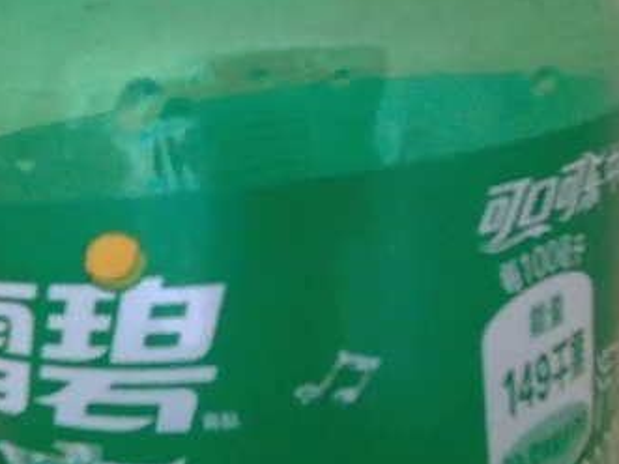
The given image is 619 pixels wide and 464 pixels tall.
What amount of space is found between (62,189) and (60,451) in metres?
0.020

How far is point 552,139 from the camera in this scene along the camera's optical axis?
0.196ft

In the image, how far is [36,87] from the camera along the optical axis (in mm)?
54

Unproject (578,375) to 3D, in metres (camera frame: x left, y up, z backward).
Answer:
(-0.024, -0.013, -0.065)

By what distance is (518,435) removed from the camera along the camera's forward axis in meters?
0.061

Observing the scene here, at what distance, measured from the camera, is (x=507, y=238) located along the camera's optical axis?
0.058m

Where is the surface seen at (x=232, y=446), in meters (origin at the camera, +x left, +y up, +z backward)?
(0.006, -0.016, -0.055)

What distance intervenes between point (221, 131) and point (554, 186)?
0.093ft

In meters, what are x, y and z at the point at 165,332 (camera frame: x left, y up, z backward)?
(0.010, -0.007, -0.054)

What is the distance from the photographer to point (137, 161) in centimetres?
5.2

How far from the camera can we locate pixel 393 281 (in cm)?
5.5

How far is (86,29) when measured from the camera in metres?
0.053

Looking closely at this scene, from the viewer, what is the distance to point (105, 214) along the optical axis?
0.053 m

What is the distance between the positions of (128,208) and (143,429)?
17 millimetres

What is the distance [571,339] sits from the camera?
6.4 centimetres

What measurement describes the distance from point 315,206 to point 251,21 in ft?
0.045

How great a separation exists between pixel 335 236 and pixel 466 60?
1.7 centimetres
